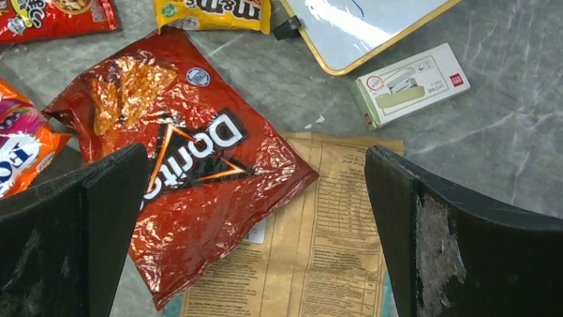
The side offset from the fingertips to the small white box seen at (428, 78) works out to seventeen centimetres right.
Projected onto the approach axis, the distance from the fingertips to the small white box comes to eighteen centimetres.
